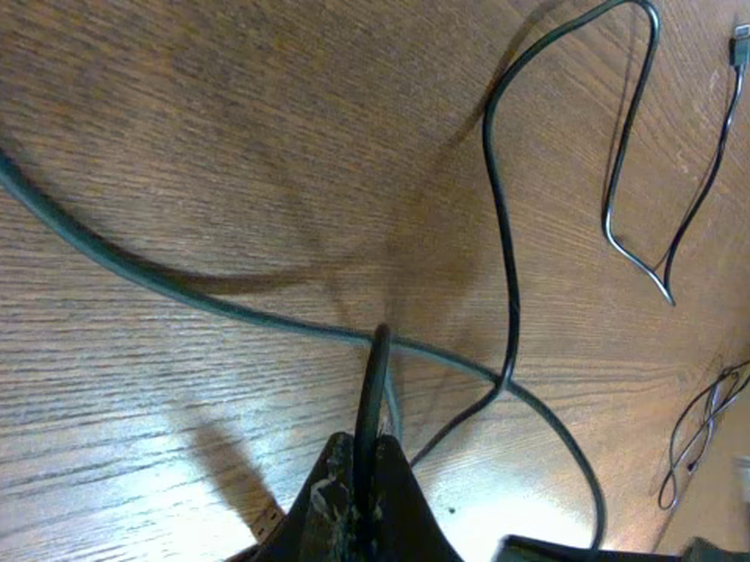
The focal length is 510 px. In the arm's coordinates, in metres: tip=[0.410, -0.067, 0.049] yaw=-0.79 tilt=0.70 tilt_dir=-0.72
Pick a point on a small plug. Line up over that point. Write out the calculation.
Small plug: pixel (742, 32)
Where the gripper would land: (223, 334)
Gap right in the picture ~ 0.347 m
Gap up in the picture ~ 0.090 m
Picture right, in the arm's axes = (cos(yaw), sin(yaw)) = (cos(-0.79), sin(-0.79)) = (0.704, -0.710)
Picture up, in the arm's axes = (-sin(yaw), cos(yaw)) = (0.710, 0.704)
Move = gap right * picture right + gap up * picture up = 0.347 * (0.704, -0.710) + 0.090 * (0.710, 0.704) = (0.308, -0.183) m
Goal = tip + move = (0.410, -0.067) + (0.308, -0.183) = (0.718, -0.250) m
Distance to move = sqrt(0.308**2 + (-0.183)**2) = 0.358 m
Already lined up (within 0.02 m)? 0.358 >= 0.02, so no
